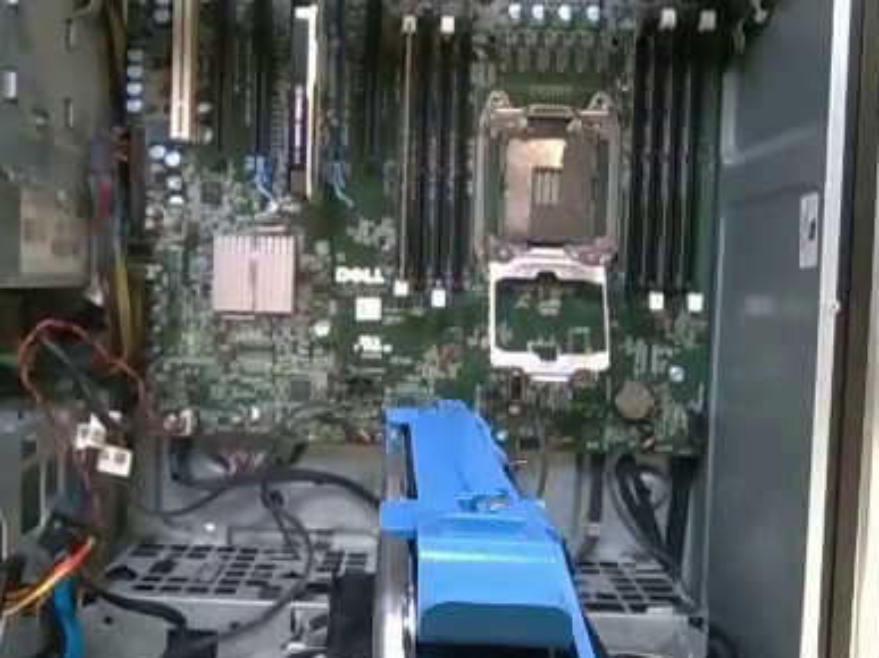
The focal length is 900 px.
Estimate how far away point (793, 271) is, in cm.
38.9
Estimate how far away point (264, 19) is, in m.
0.487
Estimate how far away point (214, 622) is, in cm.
42.2
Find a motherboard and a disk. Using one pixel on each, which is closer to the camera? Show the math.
Motherboard: at (428, 169), depth ~ 48.6 cm
Disk: at (484, 575), depth ~ 10.6 cm
Compare the depths: 10.6 < 48.6
Closer to the camera: disk
